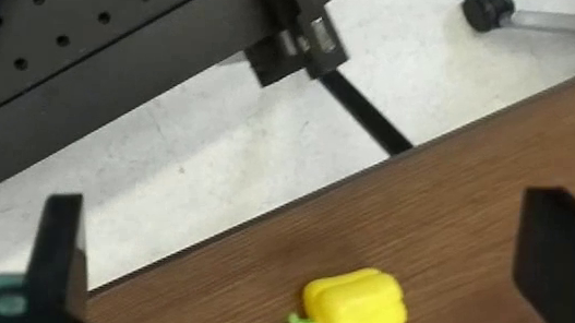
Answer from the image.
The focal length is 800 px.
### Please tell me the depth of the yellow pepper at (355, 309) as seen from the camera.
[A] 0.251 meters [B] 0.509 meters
[B] 0.509 meters

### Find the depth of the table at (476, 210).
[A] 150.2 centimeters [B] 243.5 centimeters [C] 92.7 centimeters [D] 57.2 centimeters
[D] 57.2 centimeters

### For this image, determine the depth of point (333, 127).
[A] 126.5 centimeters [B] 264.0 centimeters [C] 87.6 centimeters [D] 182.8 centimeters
[A] 126.5 centimeters

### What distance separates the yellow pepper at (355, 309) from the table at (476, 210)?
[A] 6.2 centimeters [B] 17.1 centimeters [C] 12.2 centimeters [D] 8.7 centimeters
[C] 12.2 centimeters

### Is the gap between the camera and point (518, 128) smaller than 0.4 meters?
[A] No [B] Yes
[A] No

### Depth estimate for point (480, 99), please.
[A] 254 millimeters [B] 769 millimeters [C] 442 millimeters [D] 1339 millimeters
[D] 1339 millimeters

